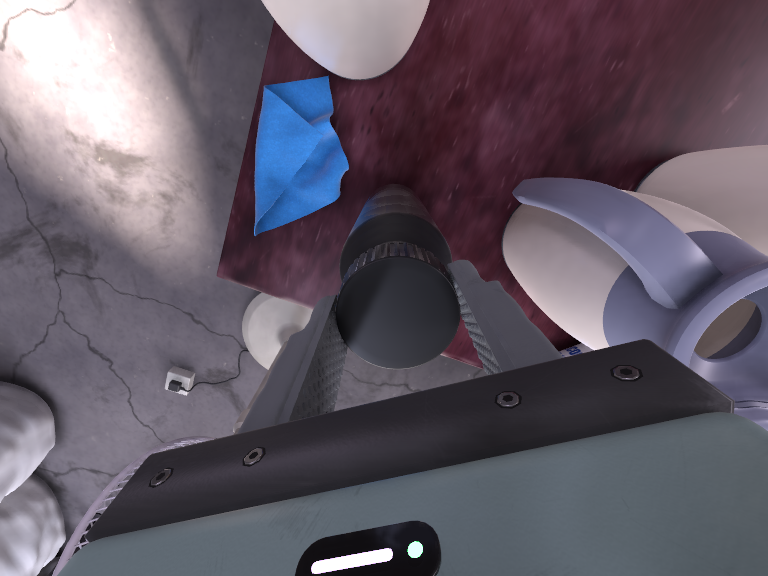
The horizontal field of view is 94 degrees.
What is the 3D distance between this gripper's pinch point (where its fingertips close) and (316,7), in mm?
177

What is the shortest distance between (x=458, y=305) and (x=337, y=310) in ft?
0.182

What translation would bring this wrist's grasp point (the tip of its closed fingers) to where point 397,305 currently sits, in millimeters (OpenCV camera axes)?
(-1, 2, -22)

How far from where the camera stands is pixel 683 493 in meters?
0.042

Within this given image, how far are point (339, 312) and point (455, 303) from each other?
0.175 feet

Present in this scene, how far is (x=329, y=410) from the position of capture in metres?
0.130

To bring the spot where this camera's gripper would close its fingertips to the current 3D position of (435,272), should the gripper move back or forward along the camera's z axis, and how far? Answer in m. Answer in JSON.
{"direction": "back", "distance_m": 0.028}

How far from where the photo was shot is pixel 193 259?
3.946ft

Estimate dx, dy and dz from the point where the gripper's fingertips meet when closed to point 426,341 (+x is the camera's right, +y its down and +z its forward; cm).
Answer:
(1.3, 1.9, -1.6)

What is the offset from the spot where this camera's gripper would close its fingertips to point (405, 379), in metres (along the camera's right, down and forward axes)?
(0.075, 0.342, 1.170)

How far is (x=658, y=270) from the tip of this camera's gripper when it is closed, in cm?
14.0

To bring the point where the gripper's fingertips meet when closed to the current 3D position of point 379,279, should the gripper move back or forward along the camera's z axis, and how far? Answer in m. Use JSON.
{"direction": "back", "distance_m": 0.027}

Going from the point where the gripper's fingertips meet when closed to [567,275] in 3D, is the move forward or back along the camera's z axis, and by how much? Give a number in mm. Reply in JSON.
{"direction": "forward", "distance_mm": 98}

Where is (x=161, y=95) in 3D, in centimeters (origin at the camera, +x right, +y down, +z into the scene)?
(-64.2, -55.5, 103.0)

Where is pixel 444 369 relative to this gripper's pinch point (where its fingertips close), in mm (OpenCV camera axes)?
(220, 299, 1152)

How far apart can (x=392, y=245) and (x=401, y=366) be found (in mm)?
60

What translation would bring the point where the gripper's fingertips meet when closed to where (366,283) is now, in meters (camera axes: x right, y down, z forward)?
(-0.015, -0.008, -0.026)

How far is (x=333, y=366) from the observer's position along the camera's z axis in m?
0.147

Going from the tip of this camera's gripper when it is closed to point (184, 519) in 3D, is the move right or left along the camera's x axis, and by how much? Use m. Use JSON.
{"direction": "left", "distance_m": 0.042}

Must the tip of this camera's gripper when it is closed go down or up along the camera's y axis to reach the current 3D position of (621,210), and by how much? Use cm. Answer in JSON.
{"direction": "up", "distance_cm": 4.8}
